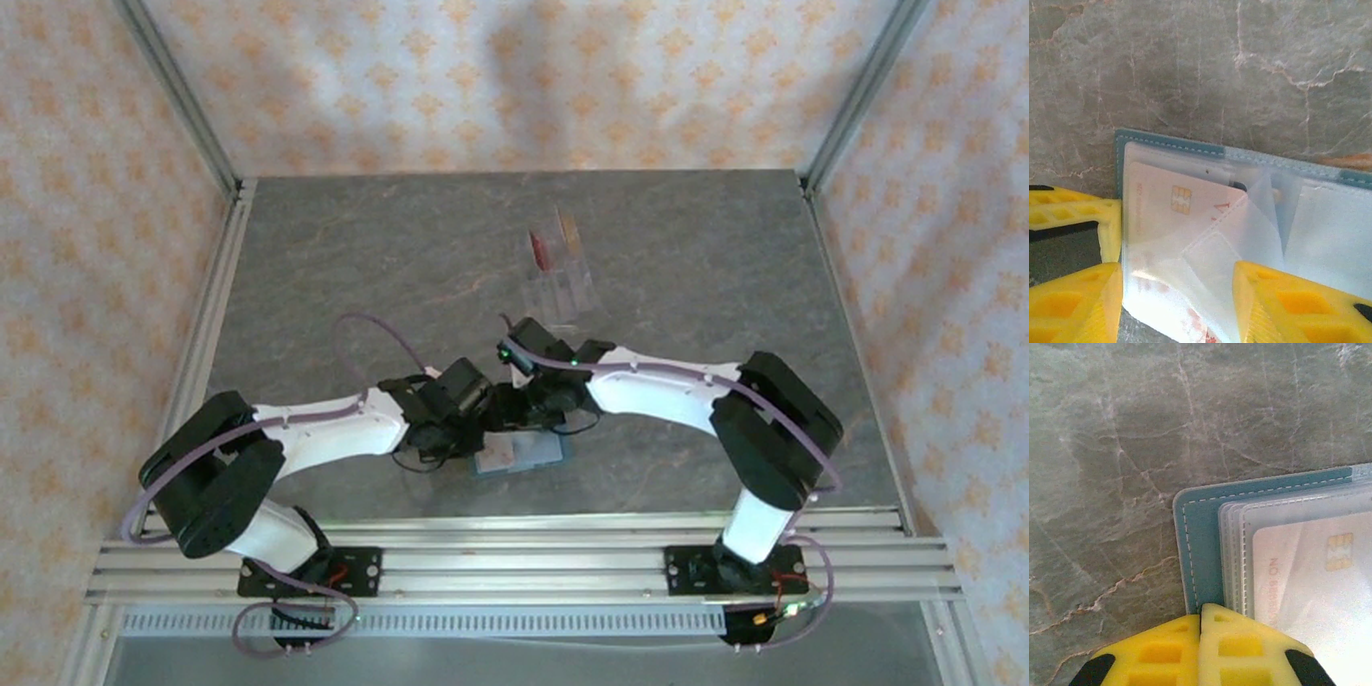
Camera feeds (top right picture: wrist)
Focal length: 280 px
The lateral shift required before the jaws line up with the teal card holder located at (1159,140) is 0.8 cm to the left.
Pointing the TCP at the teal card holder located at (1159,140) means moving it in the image up.
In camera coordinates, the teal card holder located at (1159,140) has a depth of 13.2 cm.
